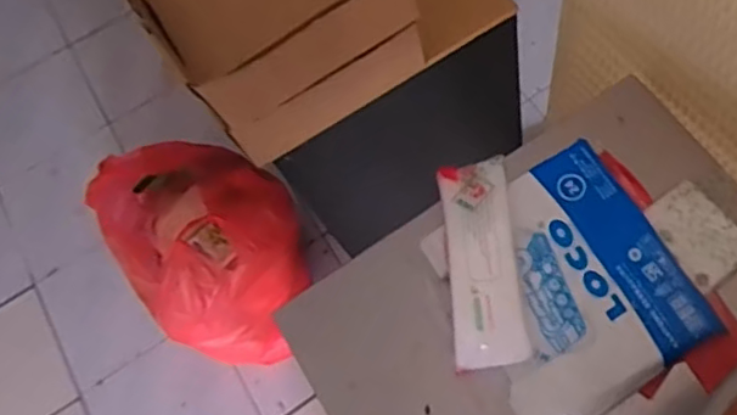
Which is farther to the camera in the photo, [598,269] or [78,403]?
[78,403]

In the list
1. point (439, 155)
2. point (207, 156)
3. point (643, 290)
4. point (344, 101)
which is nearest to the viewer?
point (643, 290)

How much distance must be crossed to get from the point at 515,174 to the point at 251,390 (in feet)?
3.325

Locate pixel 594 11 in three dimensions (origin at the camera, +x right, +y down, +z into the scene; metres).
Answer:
(0.293, -0.254, 0.849)

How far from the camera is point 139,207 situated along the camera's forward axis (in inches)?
59.66

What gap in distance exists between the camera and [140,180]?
1.461m

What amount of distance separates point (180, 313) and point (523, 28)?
108.3 centimetres

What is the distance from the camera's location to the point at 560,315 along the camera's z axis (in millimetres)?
690

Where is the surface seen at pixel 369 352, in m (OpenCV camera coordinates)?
(0.007, 0.146, 0.740)

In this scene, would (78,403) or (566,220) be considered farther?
(78,403)

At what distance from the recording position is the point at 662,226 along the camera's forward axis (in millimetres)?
714

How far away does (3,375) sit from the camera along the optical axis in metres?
1.701

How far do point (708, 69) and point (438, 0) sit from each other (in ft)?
1.723

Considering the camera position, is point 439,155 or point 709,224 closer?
point 709,224

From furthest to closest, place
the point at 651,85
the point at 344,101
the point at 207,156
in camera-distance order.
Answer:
the point at 207,156
the point at 344,101
the point at 651,85

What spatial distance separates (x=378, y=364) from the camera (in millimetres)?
735

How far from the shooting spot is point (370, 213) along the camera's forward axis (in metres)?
1.110

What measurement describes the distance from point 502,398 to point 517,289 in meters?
0.107

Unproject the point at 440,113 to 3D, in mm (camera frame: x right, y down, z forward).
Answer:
(116, -145, 1058)

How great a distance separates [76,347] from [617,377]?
4.431 ft

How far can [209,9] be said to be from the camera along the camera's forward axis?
818 mm

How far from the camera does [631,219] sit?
0.706 meters

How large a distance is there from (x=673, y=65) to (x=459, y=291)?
373 millimetres
